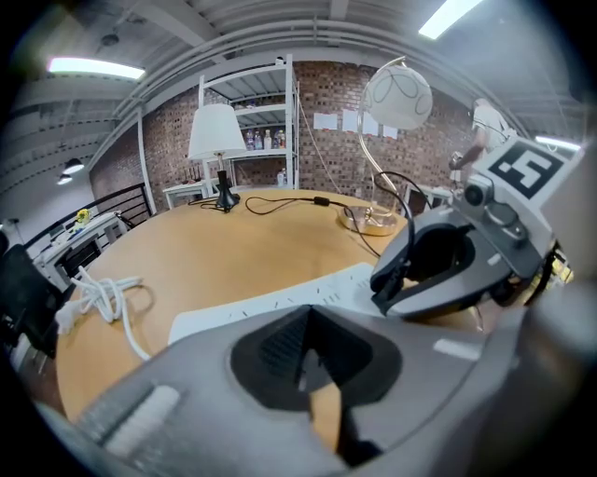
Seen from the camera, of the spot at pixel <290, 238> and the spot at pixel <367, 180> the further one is the spot at pixel <367, 180>.
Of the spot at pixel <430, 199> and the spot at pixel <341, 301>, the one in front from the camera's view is the spot at pixel <341, 301>.
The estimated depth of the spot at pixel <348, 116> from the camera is 4.5 feet.
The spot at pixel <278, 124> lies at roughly 4.6 feet from the camera.
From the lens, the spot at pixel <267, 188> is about 4.8 feet away.
